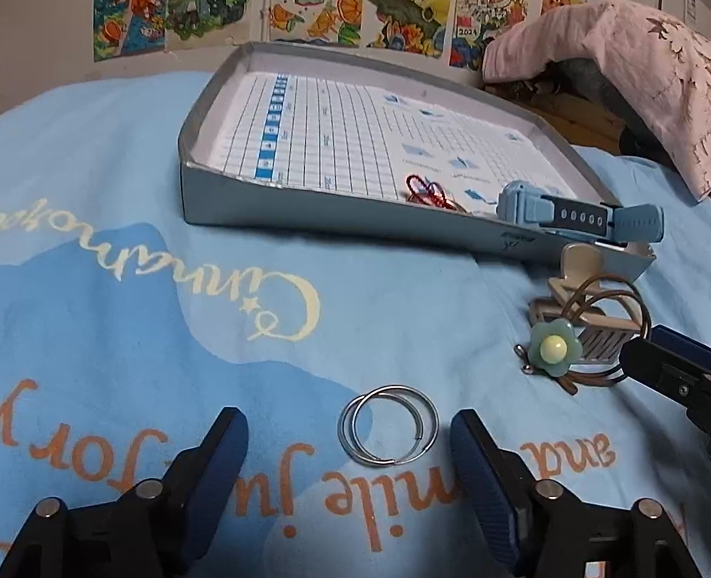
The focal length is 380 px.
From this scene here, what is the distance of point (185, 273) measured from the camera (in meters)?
0.153

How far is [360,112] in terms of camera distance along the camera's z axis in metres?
0.298

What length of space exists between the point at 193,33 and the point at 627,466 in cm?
123.8

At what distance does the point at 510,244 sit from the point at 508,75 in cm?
91.8

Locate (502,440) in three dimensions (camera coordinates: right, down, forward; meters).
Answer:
(0.050, 0.050, 0.113)

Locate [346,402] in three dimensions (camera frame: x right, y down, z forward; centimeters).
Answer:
(-0.3, 3.9, 12.5)

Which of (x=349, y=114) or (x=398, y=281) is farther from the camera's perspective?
(x=349, y=114)

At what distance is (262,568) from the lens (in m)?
0.072

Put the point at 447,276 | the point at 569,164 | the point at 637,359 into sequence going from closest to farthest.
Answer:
the point at 637,359 → the point at 447,276 → the point at 569,164

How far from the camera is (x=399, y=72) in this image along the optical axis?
13.99 inches

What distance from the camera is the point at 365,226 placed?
190 millimetres

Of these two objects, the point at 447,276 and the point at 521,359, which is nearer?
the point at 521,359

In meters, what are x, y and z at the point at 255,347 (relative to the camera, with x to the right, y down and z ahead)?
(-0.036, 0.021, 0.133)

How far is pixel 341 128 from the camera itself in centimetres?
27.2

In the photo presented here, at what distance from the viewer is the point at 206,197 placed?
0.169 meters

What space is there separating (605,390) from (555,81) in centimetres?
94.2

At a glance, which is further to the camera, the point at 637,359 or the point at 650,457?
the point at 637,359

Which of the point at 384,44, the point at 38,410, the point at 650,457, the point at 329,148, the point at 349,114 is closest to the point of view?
the point at 38,410

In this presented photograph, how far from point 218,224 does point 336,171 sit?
3.55 inches

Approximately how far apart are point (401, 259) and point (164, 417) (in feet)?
0.450

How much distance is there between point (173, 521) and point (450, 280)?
164 mm

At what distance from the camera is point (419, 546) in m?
0.085

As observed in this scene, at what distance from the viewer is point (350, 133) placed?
10.65 inches
